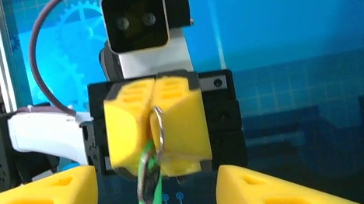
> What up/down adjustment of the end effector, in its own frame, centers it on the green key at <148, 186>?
2.8 cm down
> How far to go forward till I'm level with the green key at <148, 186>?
~2.4 cm
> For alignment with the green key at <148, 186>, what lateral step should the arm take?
0.3 cm to the left
